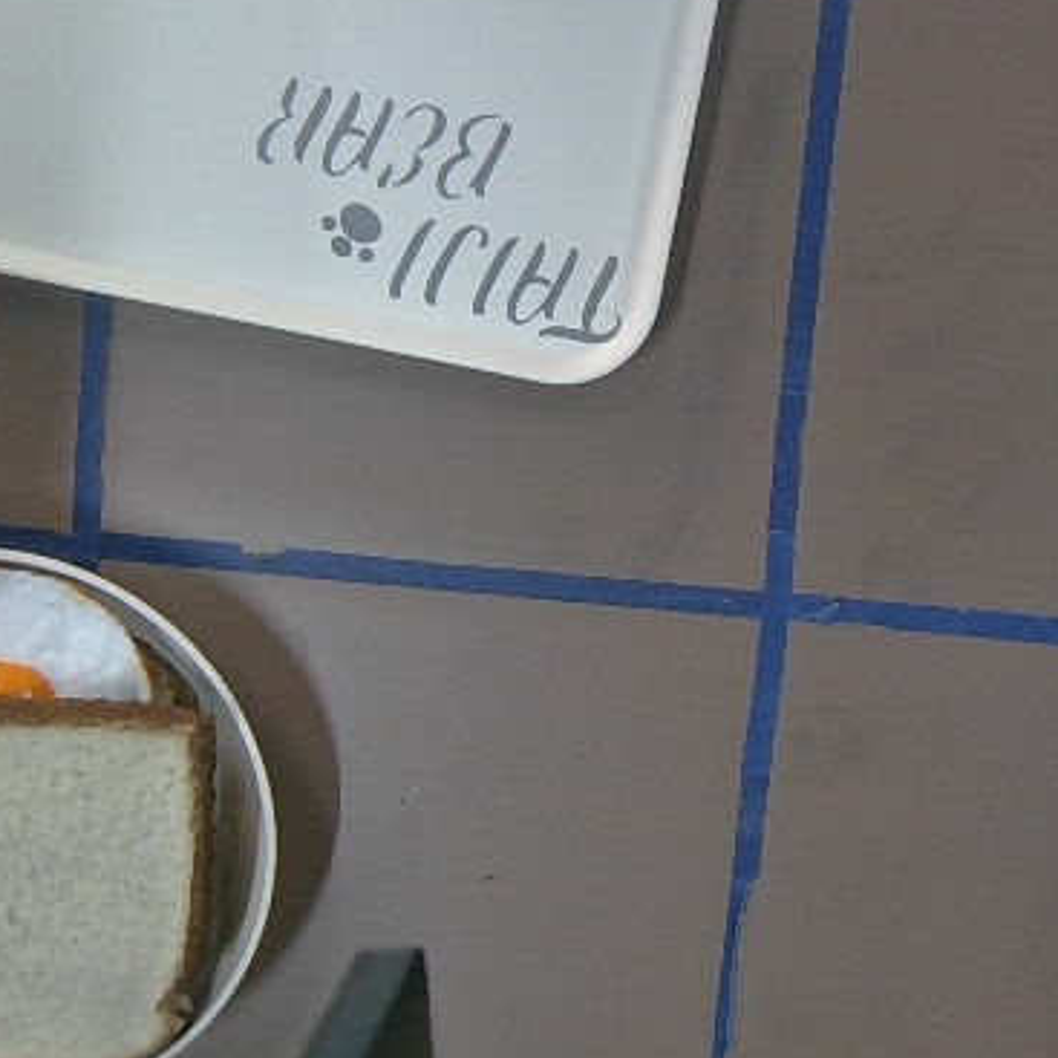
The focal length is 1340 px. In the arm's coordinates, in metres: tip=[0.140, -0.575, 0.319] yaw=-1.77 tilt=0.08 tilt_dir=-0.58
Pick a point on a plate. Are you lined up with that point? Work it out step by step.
Plate: pixel (249, 776)
Spot straight below the gripper: (740, 617)
Gap right in the picture ≈ -0.176 m
Gap up in the picture ≈ -0.054 m
Picture right, in the arm's axes = (cos(yaw), sin(yaw)) = (cos(-1.77), sin(-1.77)) = (-0.198, -0.980)
Picture up, in the arm's axes = (-sin(yaw), cos(yaw)) = (0.980, -0.198)
Move = gap right * picture right + gap up * picture up = -0.176 * (-0.198, -0.980) + (-0.054) * (0.980, -0.198) = (-0.018, 0.183) m
Goal = tip + move = (0.140, -0.575) + (-0.018, 0.183) = (0.122, -0.392) m
Distance to move = sqrt((-0.018)^2 + 0.183^2) = 0.184 m
Lined up (within 0.02 m)? 0.184 >= 0.02, so no
